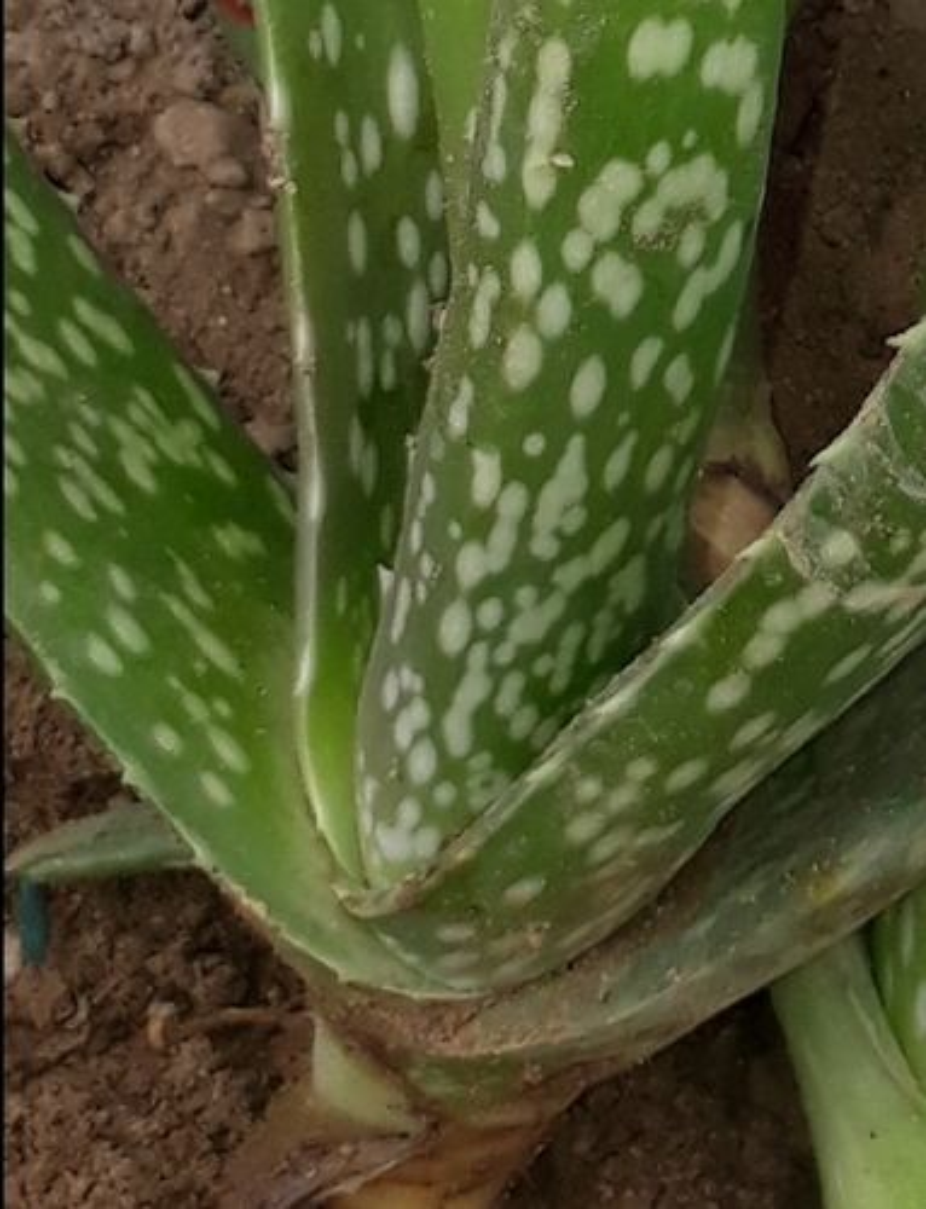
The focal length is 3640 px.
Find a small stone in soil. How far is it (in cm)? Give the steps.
Pixel: (199, 134)
Opposite edges: (153, 129), (245, 139)
Apparent span = sqrt((245 - 153)**2 + (139 - 129)**2) = 93 px
Physical span ~ 1.7 cm
Distance from the camera = focal length * physical span / apparent span = 3640 * 1.7 / 93 = 66.5 cm
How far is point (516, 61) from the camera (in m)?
0.432
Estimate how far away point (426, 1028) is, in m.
0.519
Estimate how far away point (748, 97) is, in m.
0.443
